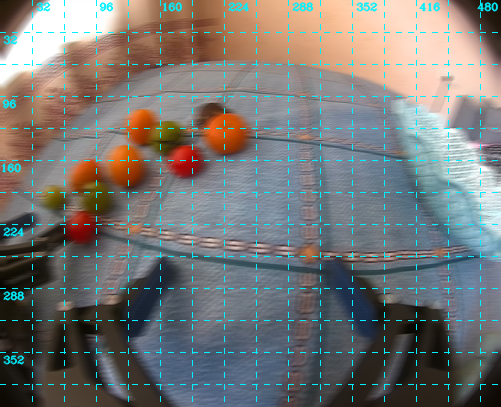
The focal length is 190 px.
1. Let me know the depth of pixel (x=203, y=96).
25.9 cm
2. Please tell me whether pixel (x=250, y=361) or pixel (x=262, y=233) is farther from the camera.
pixel (x=262, y=233)
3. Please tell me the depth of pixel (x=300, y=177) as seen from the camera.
15.3 cm
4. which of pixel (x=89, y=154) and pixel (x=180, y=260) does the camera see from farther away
pixel (x=89, y=154)
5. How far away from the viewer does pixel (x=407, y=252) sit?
10.5 cm
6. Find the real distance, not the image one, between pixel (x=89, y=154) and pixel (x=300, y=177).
25.5 cm
